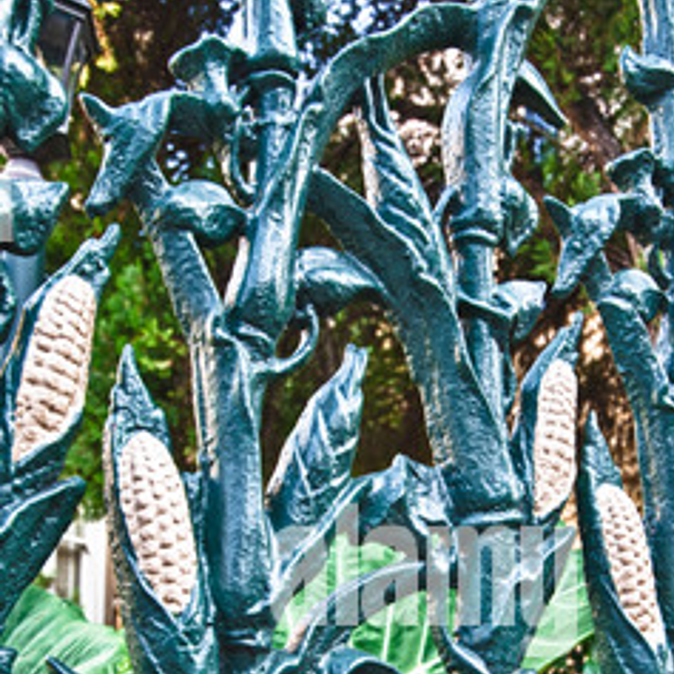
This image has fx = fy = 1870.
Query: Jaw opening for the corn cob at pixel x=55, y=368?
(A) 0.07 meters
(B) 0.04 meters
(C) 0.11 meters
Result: B
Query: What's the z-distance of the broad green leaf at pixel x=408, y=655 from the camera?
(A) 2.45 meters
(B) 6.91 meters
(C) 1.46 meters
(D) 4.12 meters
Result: A
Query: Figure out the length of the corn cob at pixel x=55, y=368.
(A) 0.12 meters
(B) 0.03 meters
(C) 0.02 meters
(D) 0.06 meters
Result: A
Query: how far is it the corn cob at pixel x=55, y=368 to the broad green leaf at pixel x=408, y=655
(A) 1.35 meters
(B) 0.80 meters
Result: A
